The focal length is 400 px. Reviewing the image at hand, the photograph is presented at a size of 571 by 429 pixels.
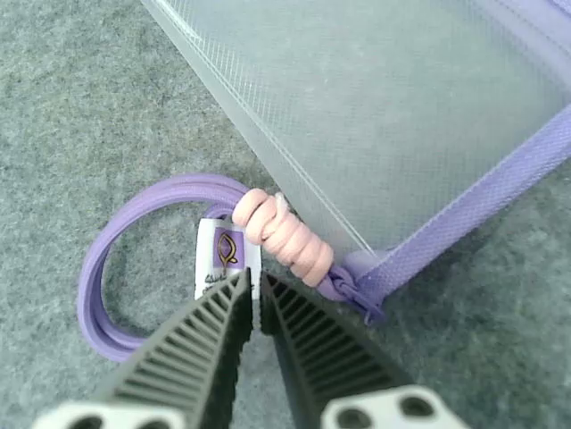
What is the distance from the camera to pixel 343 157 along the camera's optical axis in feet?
0.53

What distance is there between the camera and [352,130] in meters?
0.16

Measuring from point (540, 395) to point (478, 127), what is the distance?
97 mm

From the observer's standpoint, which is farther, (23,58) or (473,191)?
(23,58)

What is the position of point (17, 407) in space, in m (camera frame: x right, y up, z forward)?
(-0.101, -0.072, 0.151)

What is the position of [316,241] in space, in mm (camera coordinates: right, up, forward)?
(11, -9, 132)

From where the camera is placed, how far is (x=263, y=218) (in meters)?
0.13

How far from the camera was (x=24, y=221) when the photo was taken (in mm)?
172

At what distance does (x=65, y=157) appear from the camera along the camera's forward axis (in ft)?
0.58

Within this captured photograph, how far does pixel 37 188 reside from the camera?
17.5 centimetres

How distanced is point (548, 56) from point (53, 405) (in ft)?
0.77

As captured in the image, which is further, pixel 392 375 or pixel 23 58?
pixel 23 58

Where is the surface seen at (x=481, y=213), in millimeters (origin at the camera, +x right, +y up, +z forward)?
(68, 1, 140)

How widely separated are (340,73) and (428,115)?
0.134ft

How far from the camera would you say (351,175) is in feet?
0.52

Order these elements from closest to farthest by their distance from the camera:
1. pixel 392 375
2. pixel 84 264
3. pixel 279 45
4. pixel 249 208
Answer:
pixel 392 375 < pixel 249 208 < pixel 84 264 < pixel 279 45

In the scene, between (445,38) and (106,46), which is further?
(106,46)

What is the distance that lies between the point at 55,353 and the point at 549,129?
0.20m

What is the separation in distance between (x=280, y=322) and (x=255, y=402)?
54mm

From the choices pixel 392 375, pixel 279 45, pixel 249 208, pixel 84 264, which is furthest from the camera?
pixel 279 45

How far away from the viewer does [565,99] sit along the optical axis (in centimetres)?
15.7

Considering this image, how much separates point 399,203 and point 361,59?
6.5 centimetres

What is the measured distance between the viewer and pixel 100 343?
0.15 m
